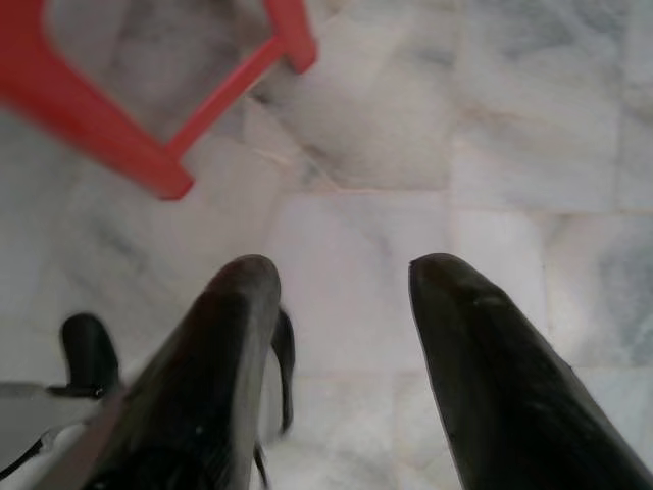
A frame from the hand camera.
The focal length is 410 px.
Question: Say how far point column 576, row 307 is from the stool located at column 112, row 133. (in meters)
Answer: Estimated: 0.728 meters.

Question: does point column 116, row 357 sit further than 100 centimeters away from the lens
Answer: No

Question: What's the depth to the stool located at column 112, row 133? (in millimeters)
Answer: About 404 millimeters from the camera.

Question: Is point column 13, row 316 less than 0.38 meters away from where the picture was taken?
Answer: No

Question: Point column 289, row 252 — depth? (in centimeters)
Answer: It's roughly 65.8 centimeters from the lens.

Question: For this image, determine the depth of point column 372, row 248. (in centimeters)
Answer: 66.4 centimeters.

